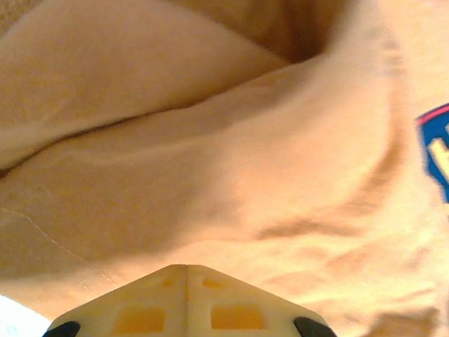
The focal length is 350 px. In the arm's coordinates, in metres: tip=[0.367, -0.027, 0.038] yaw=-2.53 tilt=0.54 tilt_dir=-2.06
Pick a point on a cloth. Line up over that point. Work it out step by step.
Cloth: pixel (140, 108)
Going straight down, the gripper lands at: (166, 260)
Gap right in the image ≈ -0.006 m
Gap up in the image ≈ 0.046 m
Image right, in the arm's axes = (cos(yaw), sin(yaw)) = (cos(-2.53), sin(-2.53)) = (-0.819, -0.574)
Image up, in the arm's axes = (-sin(yaw), cos(yaw)) = (0.574, -0.819)
Move = gap right × image right + gap up × image up = -0.006 × (-0.819, -0.574) + 0.046 × (0.574, -0.819) = (0.031, -0.034) m
Goal = tip + move = (0.367, -0.027) + (0.031, -0.034) = (0.398, -0.061) m
Distance to move = √(0.031² + (-0.034)²) = 0.046 m
Already lined up (within 0.02 m)? 0.046 ≥ 0.02, so no
